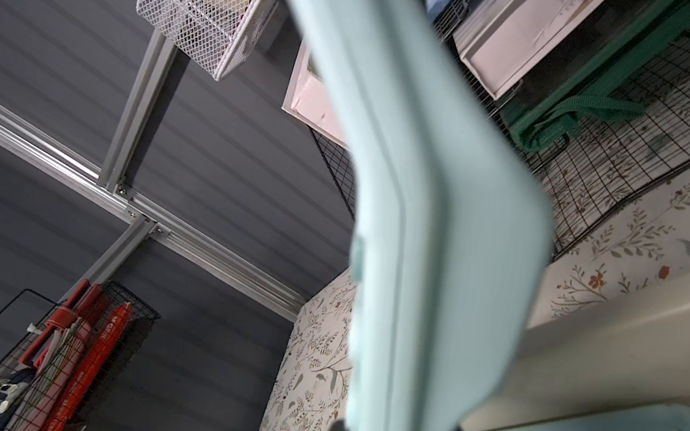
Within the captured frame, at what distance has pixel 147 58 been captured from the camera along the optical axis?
623 millimetres

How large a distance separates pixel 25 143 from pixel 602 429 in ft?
3.178

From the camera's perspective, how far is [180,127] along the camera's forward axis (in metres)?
0.703

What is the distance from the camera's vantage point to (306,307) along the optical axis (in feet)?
2.763

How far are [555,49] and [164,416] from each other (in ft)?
2.473

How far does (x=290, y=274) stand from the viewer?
2.879 ft

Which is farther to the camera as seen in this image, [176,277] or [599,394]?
[176,277]

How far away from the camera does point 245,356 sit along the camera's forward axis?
0.786 meters

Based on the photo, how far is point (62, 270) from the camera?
705 mm

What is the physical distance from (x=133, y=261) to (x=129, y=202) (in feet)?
0.393

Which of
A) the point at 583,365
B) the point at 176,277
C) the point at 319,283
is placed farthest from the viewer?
the point at 319,283

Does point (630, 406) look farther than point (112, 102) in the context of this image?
No

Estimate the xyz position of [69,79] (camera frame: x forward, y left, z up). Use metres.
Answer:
(0.706, 0.473, 0.221)

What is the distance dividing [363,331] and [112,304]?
2.087 feet

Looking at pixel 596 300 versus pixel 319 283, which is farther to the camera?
pixel 319 283

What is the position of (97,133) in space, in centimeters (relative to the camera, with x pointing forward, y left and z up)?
(76.5, 46.6, 14.6)

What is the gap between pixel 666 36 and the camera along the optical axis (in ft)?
0.715

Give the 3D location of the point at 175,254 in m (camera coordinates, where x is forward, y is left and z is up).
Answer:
(0.835, 0.361, -0.082)

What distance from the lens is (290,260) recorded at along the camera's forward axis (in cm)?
85.0

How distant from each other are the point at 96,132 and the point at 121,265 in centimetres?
24.3

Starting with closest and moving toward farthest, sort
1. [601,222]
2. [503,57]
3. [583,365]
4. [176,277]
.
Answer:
1. [583,365]
2. [503,57]
3. [601,222]
4. [176,277]

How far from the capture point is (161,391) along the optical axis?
670mm

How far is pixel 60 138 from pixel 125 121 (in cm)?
18.3
